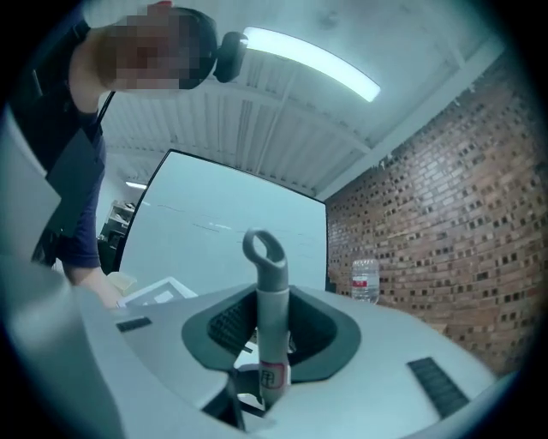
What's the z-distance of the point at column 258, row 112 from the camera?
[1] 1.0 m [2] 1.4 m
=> 2
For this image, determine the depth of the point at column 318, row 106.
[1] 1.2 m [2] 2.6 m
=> 1
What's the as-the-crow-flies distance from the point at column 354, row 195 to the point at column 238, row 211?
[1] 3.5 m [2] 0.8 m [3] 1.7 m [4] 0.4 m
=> 3
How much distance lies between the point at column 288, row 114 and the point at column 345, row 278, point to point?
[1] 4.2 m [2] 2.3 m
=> 2
